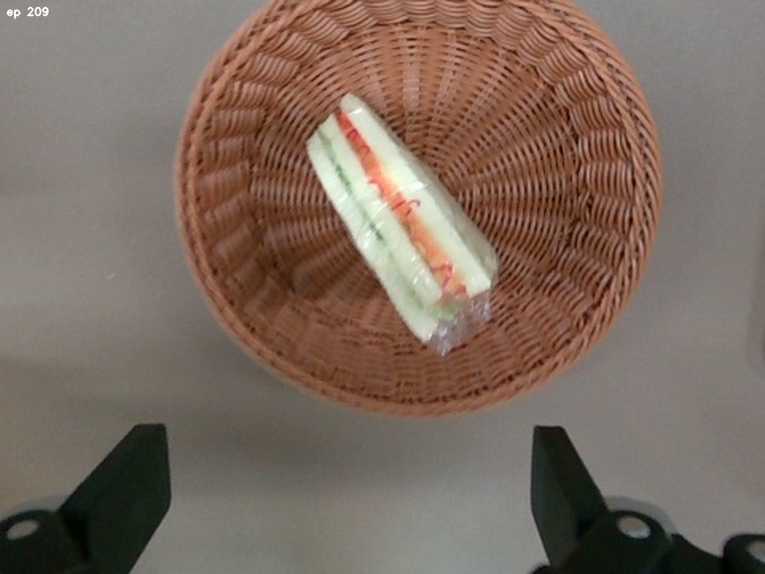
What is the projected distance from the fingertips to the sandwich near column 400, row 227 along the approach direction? ~17.7 cm
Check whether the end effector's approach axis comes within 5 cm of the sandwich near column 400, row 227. yes
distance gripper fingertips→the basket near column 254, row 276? ~27.1 cm
